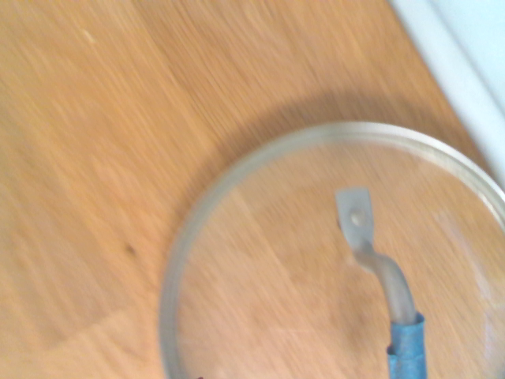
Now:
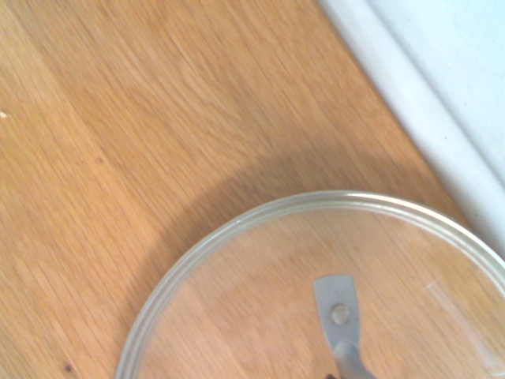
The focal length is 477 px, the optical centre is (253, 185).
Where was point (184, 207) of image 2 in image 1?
[237, 124]
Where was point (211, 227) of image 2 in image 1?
[260, 143]
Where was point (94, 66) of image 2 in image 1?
[169, 1]
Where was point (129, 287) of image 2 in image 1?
[186, 185]
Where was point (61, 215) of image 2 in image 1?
[134, 123]
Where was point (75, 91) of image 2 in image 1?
[152, 21]
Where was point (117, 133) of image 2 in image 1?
[185, 58]
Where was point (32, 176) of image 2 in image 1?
[112, 88]
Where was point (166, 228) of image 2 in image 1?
[221, 140]
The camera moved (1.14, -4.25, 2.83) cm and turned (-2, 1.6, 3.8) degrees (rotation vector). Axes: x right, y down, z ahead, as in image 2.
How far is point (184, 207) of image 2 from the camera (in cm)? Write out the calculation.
In image 1: (237, 124)
Lens distortion: small
Without the rotation = (237, 124) rotated by (2, -1.6, -3.8) degrees = (219, 109)
Disparity in y = 109 − 207 = -98 px
Pixels from centre = 109 − 185 = -76 px
Depth = (focal length × move down − pixels from centre × move ahead) / disparity = (477 × (-4.25) − (-76) × 2.83) / (-98) = (-2027.25 − (-215.08)) / (-98) = -1812.17 / (-98) = 18.5 cm
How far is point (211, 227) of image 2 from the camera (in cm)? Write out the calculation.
In image 1: (260, 143)
Lens distortion: small
Without the rotation = (260, 143) rotated by (2, -1.6, -3.8) degrees = (243, 126)
Disparity in y = 126 − 227 = -101 px
Pixels from centre = 126 − 185 = -59 px
Depth = (focal length × move down − pixels from centre × move ahead) / disparity = (477 × (-4.25) − (-59) × 2.83) / (-101) = (-2027.25 − (-166.97)) / (-101) = -1860.28 / (-101) = 18.4 cm
